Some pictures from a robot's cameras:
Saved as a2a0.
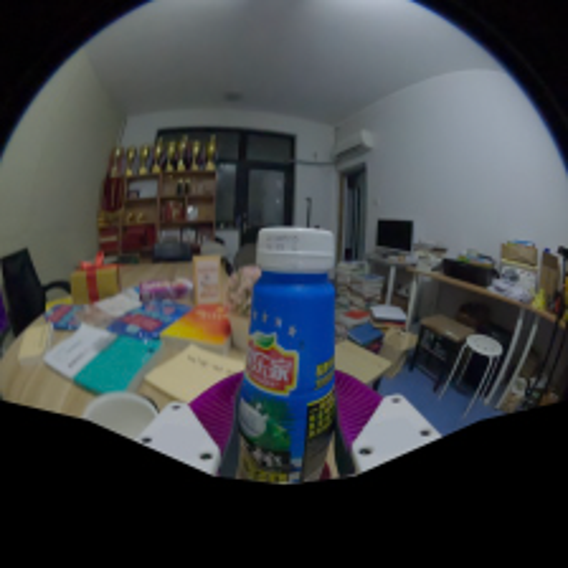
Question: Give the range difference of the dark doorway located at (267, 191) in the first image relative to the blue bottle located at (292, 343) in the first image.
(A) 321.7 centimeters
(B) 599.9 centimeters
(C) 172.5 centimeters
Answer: A

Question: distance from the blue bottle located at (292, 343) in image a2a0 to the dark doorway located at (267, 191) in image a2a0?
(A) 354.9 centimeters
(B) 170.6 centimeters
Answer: A

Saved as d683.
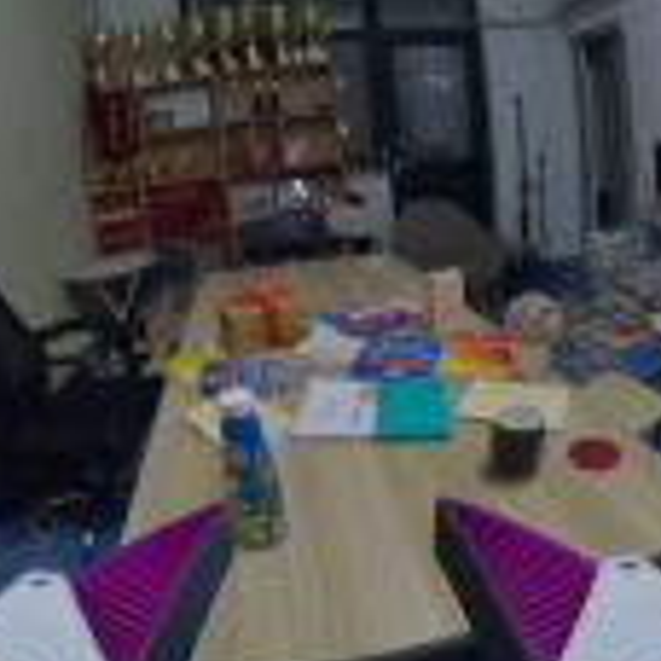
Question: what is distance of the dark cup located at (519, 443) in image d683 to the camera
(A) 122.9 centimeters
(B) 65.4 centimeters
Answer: B

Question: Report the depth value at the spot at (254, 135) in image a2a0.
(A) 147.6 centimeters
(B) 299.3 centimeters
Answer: B

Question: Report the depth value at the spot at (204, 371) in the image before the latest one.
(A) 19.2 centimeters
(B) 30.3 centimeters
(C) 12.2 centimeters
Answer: B

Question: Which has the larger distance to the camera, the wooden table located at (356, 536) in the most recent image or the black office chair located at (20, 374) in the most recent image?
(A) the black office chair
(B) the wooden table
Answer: A

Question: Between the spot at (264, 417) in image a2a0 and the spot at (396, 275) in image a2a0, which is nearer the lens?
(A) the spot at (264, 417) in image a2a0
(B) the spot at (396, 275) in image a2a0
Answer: A

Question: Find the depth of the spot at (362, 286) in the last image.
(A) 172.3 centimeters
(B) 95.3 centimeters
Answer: A

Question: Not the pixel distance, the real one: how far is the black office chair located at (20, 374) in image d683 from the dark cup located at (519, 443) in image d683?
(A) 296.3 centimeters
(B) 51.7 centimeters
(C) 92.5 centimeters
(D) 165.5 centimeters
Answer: D

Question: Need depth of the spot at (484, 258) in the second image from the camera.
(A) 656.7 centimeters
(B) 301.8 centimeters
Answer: B

